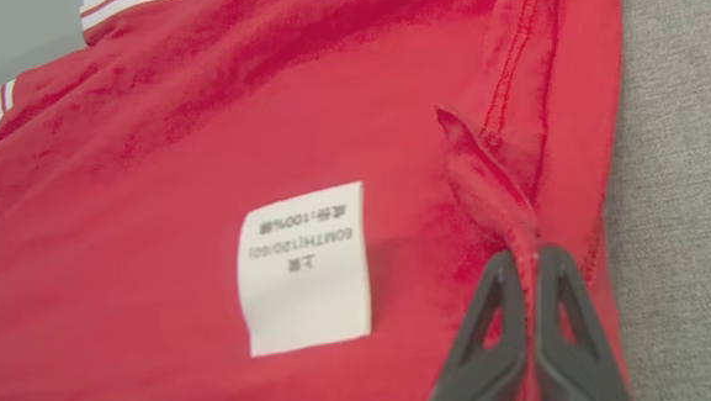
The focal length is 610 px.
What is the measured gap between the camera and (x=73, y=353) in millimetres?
213

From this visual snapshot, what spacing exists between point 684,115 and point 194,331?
159 millimetres

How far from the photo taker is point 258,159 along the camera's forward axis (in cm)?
24.6

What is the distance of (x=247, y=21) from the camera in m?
0.326

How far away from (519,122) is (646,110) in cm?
4.5

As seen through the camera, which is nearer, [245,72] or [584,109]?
[584,109]

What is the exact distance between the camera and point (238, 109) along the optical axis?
0.281 meters

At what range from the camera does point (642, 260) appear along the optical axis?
0.152m

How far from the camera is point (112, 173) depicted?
29.3 centimetres

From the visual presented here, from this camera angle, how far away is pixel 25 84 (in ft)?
1.444

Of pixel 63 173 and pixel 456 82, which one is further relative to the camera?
pixel 63 173

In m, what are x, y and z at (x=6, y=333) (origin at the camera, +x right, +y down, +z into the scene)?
(-0.116, 0.046, 0.240)

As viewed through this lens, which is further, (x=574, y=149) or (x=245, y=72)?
(x=245, y=72)

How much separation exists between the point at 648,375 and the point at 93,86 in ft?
0.979

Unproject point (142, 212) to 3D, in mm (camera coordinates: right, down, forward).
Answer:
(-79, 5, 260)

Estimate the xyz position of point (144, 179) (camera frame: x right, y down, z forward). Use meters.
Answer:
(-0.083, -0.008, 0.279)

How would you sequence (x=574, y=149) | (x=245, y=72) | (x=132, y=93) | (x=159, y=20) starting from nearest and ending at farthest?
(x=574, y=149), (x=245, y=72), (x=132, y=93), (x=159, y=20)

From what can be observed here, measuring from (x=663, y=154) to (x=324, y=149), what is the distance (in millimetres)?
118

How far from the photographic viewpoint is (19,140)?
329mm

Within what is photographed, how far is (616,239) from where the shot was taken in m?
0.160

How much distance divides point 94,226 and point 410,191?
147mm

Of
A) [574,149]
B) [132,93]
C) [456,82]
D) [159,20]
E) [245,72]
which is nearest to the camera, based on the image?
[574,149]

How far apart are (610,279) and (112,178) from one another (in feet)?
0.718
